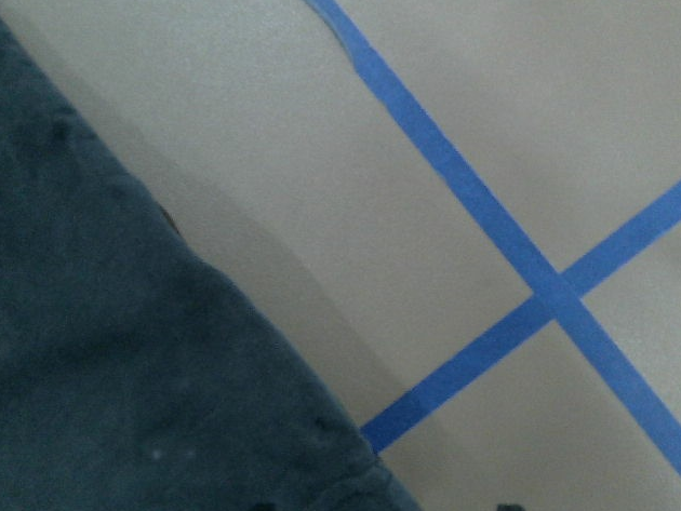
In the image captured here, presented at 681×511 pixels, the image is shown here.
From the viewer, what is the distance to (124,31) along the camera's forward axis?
0.181m

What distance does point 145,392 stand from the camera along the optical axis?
0.159 m

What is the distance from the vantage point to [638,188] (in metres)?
0.162

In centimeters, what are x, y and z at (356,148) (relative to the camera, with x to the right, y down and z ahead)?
(0.5, -3.7, 17.1)

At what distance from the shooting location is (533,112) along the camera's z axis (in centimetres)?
16.7

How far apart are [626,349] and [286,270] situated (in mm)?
113

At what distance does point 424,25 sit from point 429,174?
0.171ft

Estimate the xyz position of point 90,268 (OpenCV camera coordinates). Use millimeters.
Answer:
(-83, 4, 166)

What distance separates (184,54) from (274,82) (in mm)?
35

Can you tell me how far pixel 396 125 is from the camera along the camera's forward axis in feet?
0.559

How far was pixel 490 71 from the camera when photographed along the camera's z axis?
0.554 feet

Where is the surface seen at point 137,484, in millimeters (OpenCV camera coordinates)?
(-63, 72, 157)

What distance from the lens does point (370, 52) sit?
173 mm

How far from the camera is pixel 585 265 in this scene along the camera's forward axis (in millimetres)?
162

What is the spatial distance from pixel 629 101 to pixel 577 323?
7.6cm

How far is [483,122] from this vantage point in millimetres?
168

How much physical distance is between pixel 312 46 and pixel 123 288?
10.4 cm
